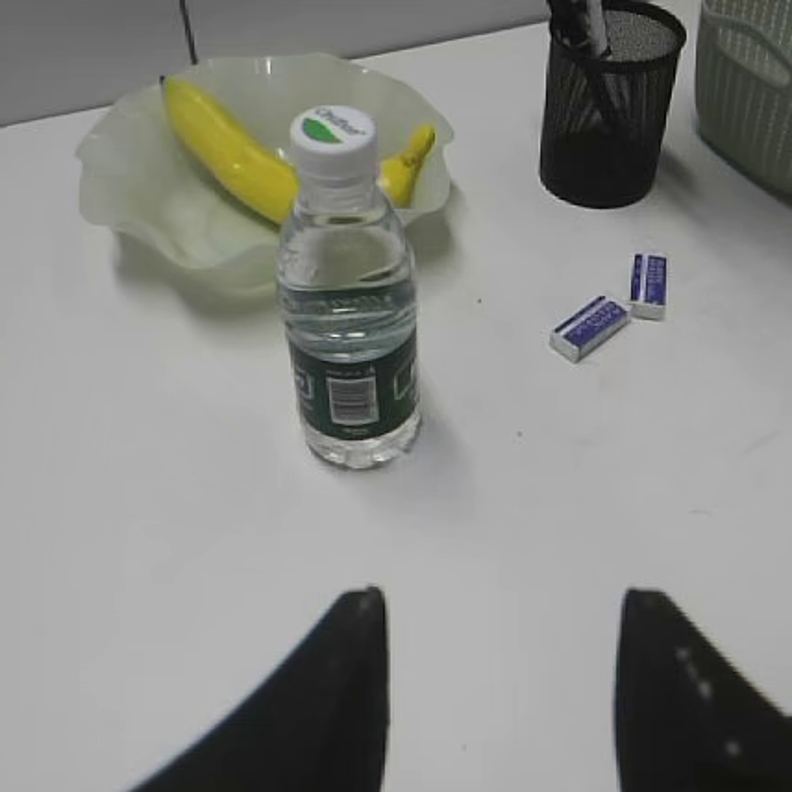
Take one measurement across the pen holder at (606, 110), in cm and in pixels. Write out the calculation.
Physical size ≈ 7.4 cm
Opposite edges: (546, 89), (665, 116)
Apparent size = sqrt((665 - 546)^2 + (116 - 89)^2) = 122 px
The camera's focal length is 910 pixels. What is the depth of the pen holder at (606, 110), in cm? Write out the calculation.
Depth = focal length * physical size / apparent size = 910 * 7.4 / 122 = 55.2 cm
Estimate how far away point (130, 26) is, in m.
0.63
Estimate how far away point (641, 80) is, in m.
0.52
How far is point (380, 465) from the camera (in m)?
0.44
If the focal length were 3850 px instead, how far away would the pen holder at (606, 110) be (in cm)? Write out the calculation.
Depth = focal length * physical size / apparent size = 3850 * 7.4 / 122 = 233.5 cm
